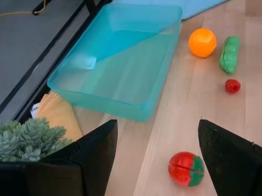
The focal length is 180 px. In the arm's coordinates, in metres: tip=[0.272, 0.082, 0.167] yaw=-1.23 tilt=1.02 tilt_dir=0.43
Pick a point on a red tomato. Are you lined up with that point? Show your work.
Red tomato: at (186, 169)
Where the gripper would land if lowered straight down: (170, 190)
Error right in the picture ≈ 0.023 m
Error up in the picture ≈ 0.016 m
Picture right, in the arm's axes = (cos(yaw), sin(yaw)) = (cos(-1.23), sin(-1.23)) = (0.334, -0.942)
Picture up, in the arm's axes = (-sin(yaw), cos(yaw)) = (0.942, 0.334)
Move = error right × picture right + error up × picture up = 0.023 × (0.334, -0.942) + 0.016 × (0.942, 0.334) = (0.023, -0.016) m
New position = tip + move = (0.272, 0.082) + (0.023, -0.016) = (0.295, 0.066) m
Length of the move = √(0.023² + (-0.016)²) = 0.028 m
Lined up (within 0.02 m)? 0.028 ≥ 0.02, so no
